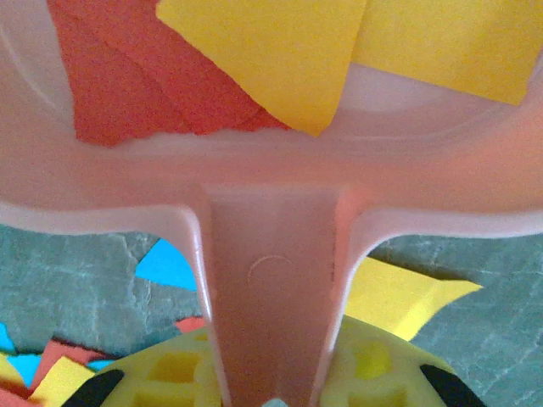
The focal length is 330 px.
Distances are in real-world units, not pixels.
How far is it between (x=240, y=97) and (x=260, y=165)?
17mm

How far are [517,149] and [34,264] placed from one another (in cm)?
15.1

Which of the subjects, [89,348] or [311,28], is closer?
[311,28]

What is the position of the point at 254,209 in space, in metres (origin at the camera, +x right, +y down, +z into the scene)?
(-0.002, 0.001, 0.060)

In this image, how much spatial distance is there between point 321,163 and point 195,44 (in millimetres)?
37

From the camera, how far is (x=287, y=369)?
70 mm

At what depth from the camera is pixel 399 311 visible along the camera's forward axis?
13.2 centimetres

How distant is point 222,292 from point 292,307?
14 millimetres

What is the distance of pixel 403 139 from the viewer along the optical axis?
8.0cm

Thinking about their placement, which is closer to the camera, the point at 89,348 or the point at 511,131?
the point at 511,131

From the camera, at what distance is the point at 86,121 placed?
7.6 centimetres

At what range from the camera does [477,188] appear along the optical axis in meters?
0.060

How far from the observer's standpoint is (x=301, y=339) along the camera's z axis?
0.218 feet

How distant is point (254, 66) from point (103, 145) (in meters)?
0.039

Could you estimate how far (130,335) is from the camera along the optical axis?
14.4cm

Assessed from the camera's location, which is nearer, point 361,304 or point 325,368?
point 325,368

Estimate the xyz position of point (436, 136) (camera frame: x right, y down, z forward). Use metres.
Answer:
(0.040, -0.016, 0.079)

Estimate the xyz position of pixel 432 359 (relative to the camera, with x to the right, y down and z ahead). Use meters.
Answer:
(0.032, 0.030, 0.063)

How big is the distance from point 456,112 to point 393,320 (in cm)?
9.0

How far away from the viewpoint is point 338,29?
2.67 inches

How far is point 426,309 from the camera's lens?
0.436ft
